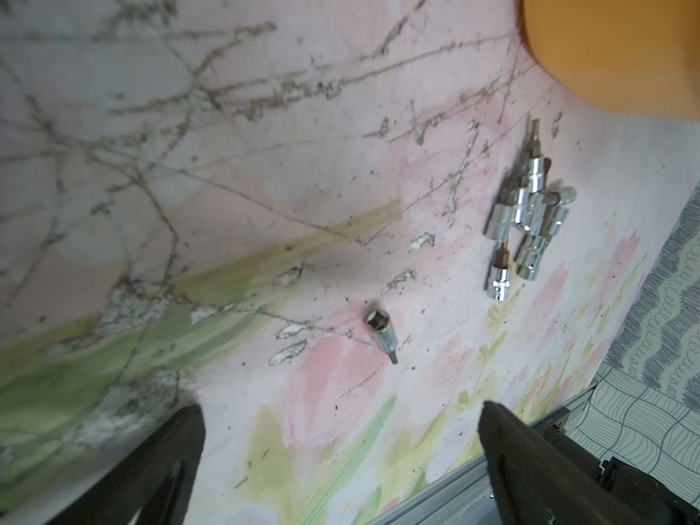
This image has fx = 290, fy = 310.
Question: What distance is the spot at (551, 130) from the camera at, in centimetres?
Answer: around 16.7 centimetres

Question: Which one is less deep in the scene, the spot at (335, 141) or the spot at (455, 376)?
Answer: the spot at (335, 141)

Question: Find the distance between the spot at (28, 271) and the camera. Report lengths in centimetres.
Answer: around 6.1 centimetres

Question: Is the spot at (597, 39) nearer the camera than the spot at (292, 471), or is it the reverse?
Answer: the spot at (597, 39)

Question: Quick one: depth of the spot at (188, 134), in centimetres?
Answer: around 6.9 centimetres

